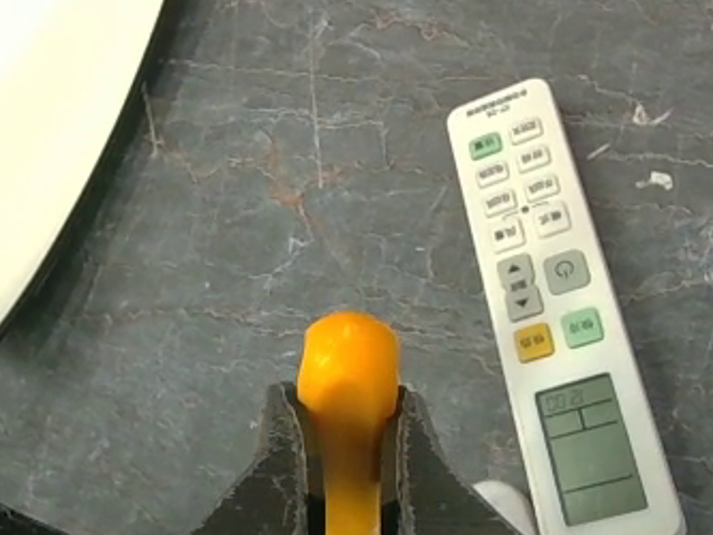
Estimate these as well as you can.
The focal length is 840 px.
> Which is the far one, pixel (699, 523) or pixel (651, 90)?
pixel (651, 90)
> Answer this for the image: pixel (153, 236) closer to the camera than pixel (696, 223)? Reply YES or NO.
NO
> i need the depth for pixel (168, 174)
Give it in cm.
35.7
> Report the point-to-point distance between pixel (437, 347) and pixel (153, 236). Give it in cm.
13.9
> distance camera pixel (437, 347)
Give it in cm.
26.9
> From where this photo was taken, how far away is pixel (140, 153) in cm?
37.0
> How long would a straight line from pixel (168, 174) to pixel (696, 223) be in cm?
21.2
